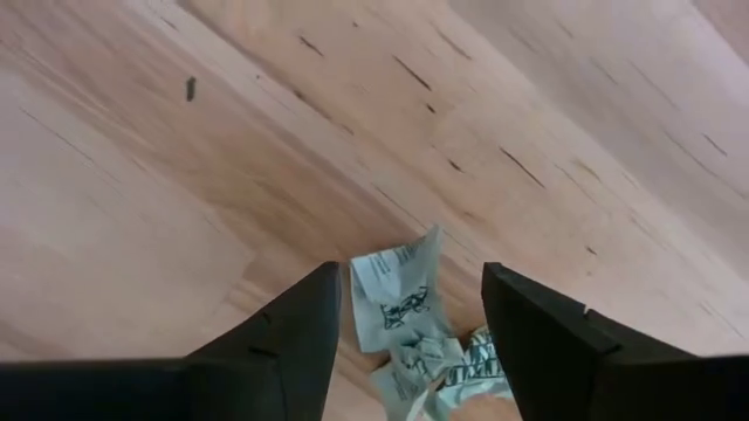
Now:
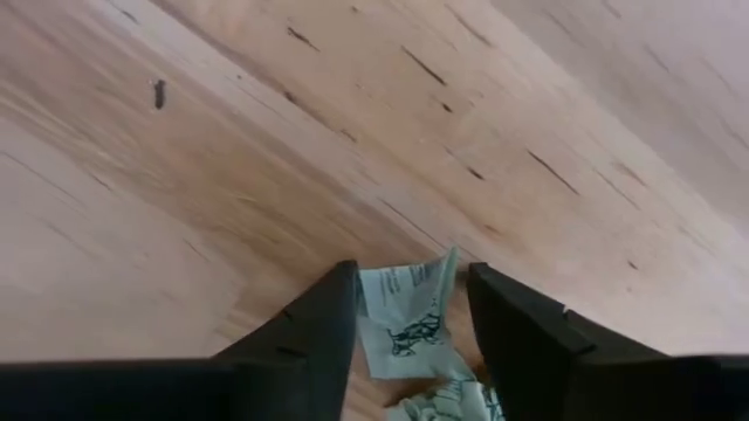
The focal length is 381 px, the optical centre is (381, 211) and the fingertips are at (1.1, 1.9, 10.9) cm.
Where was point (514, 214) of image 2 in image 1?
[488, 202]
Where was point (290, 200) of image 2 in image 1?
[296, 183]
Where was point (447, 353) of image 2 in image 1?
[432, 316]
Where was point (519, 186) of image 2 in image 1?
[492, 178]
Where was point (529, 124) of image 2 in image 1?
[501, 125]
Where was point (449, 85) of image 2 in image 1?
[434, 90]
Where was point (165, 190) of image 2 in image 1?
[189, 170]
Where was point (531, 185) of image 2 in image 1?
[503, 177]
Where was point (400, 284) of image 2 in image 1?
[389, 265]
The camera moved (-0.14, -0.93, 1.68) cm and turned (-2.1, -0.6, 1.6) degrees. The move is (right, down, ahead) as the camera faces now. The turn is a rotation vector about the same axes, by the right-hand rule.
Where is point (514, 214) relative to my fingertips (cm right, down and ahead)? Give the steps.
Match in image 1: (488, 202)
Lens distortion: small
With the camera's turn undone = (488, 202) rotated by (2.1, 0.6, -1.6) degrees = (492, 185)
Disparity in y = 185 - 214 = -29 px
Pixels from centre = 185 - 211 = -26 px
Depth = (focal length · move down - pixels from centre · move ahead) / disparity = (381 · (-0.93) - (-26) · 1.68) / (-29) = (-354.33 - (-43.68)) / (-29) = -310.65 / (-29) = 10.7 cm
Right of the camera = (x - centre x) · depth / focal length = (514 - 381) · 10.7 / 381 = 3.7 cm
Down from the camera = (y - centre y) · depth / focal length = (214 - 211) · 10.7 / 381 = 0.1 cm
From the fingertips = (right, down, depth) - fingertips = (3.7, 0.1, 10.7) - (1.1, 1.9, 10.9) = (2.6, -1.8, -0.2) cm
Would the fingertips close on that exact spot? maybe
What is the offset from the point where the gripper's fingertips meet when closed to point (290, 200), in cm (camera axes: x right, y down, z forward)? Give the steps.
Match in image 1: (296, 183)
Lens distortion: small
With the camera's turn undone = (296, 183) rotated by (2.1, 0.6, -1.6) degrees = (299, 171)
Disparity in y = 171 - 200 = -29 px
Pixels from centre = 171 - 211 = -40 px
Depth = (focal length · move down - pixels from centre · move ahead) / disparity = (381 · (-0.93) - (-40) · 1.68) / (-29) = (-354.33 - (-67.2)) / (-29) = -287.13 / (-29) = 9.9 cm
Right of the camera = (x - centre x) · depth / focal length = (290 - 381) · 9.9 / 381 = -2.4 cm
Down from the camera = (y - centre y) · depth / focal length = (200 - 211) · 9.9 / 381 = -0.3 cm
From the fingertips = (right, down, depth) - fingertips = (-2.4, -0.3, 9.9) - (1.1, 1.9, 10.9) = (-3.5, -2.2, -1.0) cm
Would the fingertips close on that exact spot? no
